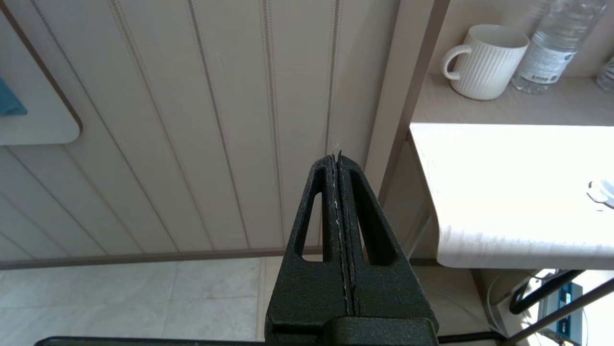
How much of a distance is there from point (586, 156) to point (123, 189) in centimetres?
91.1

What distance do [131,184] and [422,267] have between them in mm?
904

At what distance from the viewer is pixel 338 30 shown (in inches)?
20.52

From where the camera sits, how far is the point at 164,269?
1003mm

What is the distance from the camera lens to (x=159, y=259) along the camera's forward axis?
1.01 metres

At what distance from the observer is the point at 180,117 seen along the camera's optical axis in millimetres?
633

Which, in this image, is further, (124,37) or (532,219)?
(124,37)

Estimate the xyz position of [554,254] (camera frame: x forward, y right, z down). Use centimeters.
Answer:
(35.8, 28.5, 9.0)

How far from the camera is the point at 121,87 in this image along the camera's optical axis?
577 millimetres

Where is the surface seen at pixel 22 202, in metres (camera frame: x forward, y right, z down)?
(0.806, -0.734, 0.069)

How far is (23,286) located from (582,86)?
1.53m

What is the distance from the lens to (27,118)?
605mm

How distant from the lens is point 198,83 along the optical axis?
0.58m

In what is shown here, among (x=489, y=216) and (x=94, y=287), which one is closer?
(x=489, y=216)

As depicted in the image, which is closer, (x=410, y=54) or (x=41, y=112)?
(x=410, y=54)

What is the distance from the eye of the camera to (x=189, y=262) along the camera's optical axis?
102.1 cm

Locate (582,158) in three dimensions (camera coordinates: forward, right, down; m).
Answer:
(0.422, 0.374, -0.023)

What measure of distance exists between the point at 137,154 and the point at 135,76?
199mm

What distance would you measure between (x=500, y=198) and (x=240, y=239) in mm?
764

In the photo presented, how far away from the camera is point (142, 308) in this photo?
0.93 meters

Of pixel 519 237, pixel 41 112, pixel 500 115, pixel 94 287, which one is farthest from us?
pixel 94 287

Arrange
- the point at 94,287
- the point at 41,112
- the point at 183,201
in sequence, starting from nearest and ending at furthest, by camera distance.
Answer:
the point at 41,112, the point at 183,201, the point at 94,287

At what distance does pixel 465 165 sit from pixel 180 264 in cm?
91.7
